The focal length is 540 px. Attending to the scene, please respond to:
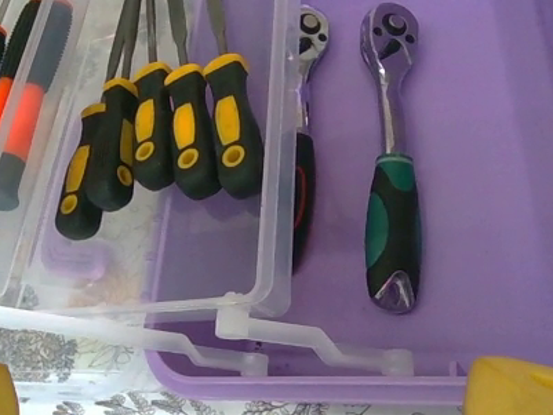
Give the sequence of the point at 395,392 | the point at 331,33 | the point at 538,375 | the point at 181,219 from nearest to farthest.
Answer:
the point at 538,375 → the point at 395,392 → the point at 181,219 → the point at 331,33

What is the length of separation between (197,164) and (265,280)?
0.187 ft

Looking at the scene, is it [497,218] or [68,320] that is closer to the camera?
[68,320]

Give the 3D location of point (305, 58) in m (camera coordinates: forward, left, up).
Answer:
(0.286, -0.015, 0.080)

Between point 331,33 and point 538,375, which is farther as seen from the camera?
point 331,33

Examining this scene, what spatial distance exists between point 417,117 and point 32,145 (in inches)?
6.81

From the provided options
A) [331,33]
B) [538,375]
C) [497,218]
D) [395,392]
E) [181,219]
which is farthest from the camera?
[331,33]

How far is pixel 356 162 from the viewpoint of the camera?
10.34 inches

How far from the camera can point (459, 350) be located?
212 mm

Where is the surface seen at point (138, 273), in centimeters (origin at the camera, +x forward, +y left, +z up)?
(28.8, 7.5, -3.6)

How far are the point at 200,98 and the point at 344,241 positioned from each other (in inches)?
3.66

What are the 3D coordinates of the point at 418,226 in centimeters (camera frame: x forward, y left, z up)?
(22.7, -5.8, -0.8)

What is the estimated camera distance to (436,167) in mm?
247

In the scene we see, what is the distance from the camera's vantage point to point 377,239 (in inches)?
8.75

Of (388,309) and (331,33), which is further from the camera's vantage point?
(331,33)

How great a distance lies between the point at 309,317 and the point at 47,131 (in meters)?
0.13

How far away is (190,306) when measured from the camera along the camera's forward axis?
0.15m

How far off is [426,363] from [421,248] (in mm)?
45

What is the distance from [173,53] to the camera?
0.761 feet

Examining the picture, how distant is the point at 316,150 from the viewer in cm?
27.4

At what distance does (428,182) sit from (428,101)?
0.04 m

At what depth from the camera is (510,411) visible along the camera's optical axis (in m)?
0.09

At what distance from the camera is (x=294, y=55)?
0.622 feet
